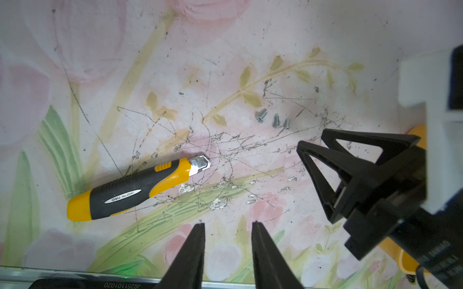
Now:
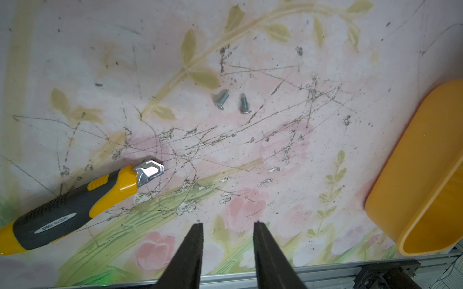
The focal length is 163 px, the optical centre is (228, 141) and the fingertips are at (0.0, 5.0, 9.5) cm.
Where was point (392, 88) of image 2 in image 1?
[381, 124]
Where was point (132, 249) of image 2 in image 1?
[164, 239]
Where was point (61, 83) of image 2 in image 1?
[157, 89]
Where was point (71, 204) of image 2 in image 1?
[139, 181]
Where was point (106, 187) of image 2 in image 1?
[169, 170]
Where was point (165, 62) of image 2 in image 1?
[228, 84]
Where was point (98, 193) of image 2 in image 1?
[161, 175]
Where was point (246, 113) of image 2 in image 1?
[277, 127]
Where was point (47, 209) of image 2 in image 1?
[121, 183]
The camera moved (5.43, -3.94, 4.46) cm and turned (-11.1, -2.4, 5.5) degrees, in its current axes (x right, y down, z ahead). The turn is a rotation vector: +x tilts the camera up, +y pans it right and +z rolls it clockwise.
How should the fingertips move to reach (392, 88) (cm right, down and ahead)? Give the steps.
Match in image 1: (381, 124)
Lens distortion: small, but non-square pixels can throw off triangulation
Depth ≈ 20.6 cm
Right of the camera ≈ 20.9 cm
Down from the camera ≈ -6.3 cm
Offset = (right, down, depth) − fingertips = (20.9, -6.3, 20.6) − (0.0, 5.0, 9.5) = (20.9, -11.3, 11.1) cm
Between the fingers? no
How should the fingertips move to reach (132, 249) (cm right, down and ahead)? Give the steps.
Match in image 1: (164, 239)
Lens distortion: small
Without the rotation = (164, 239) rotated by (11.1, 2.4, -5.5) degrees = (184, 204)
Shift in x = 184 − 132 = 52 px
Pixels from centre = 184 − 228 = -44 px
Depth = (focal length × move right − pixels from centre × move ahead) / shift = (163 × 5.43 − (-44) × 4.46) / 52 = (885.09 − (-196.24)) / 52 = 1081.33 / 52 = 20.8 cm
Right of the camera ≈ -12.4 cm
Down from the camera ≈ 12.9 cm
Offset = (right, down, depth) − fingertips = (-12.4, 12.9, 20.8) − (0.0, 5.0, 9.5) = (-12.4, 7.9, 11.3) cm
Between the fingers? no
